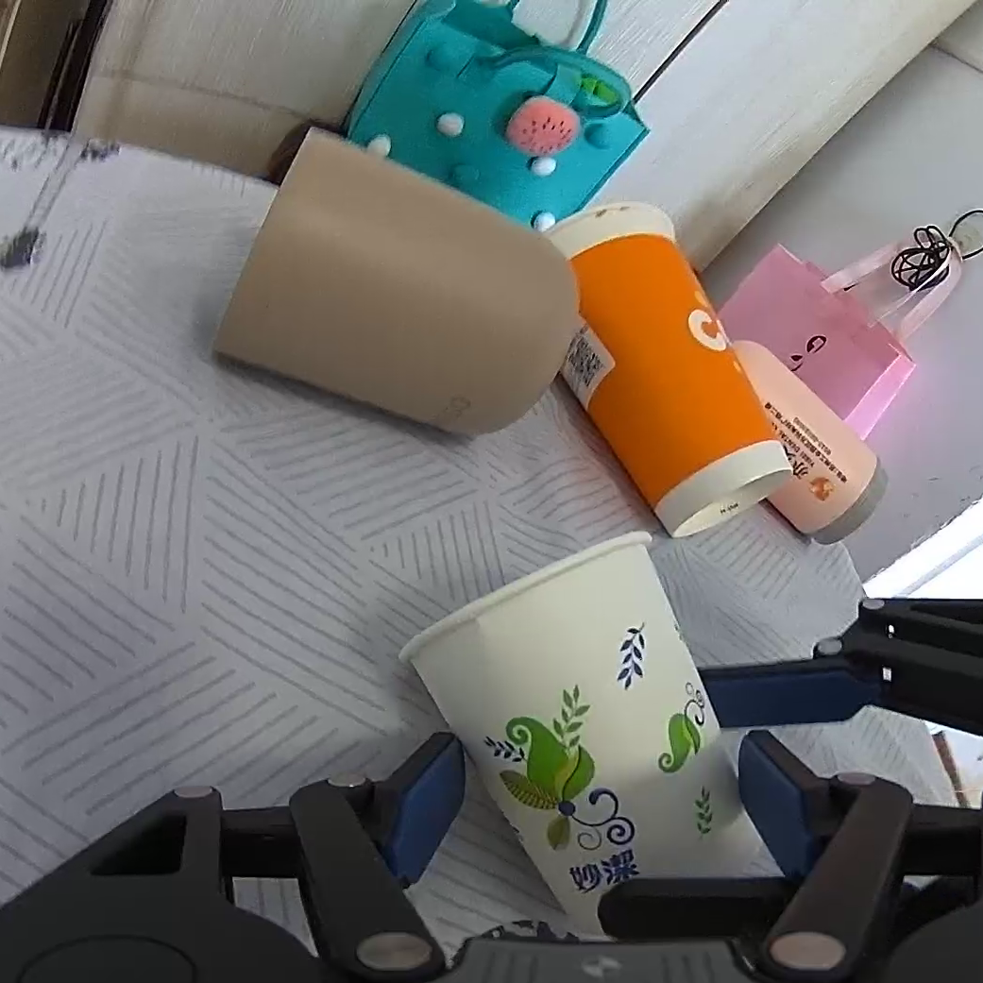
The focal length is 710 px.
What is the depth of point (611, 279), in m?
0.269
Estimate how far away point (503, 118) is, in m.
0.617
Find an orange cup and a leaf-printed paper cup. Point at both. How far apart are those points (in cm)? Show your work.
Orange cup: at (652, 368), depth: about 26.8 cm
Leaf-printed paper cup: at (564, 679), depth: about 13.7 cm
Gap across the image: about 10.7 cm
Depth gap = 26.8 - 13.7 = 13.1 cm
Total distance = sqrt(gap across the image^2 + depth gap^2) = sqrt(10.7^2 + 13.1^2) = 16.9 cm
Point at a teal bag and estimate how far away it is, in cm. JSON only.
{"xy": [521, 121], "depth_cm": 60.1}
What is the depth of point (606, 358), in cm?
27.4
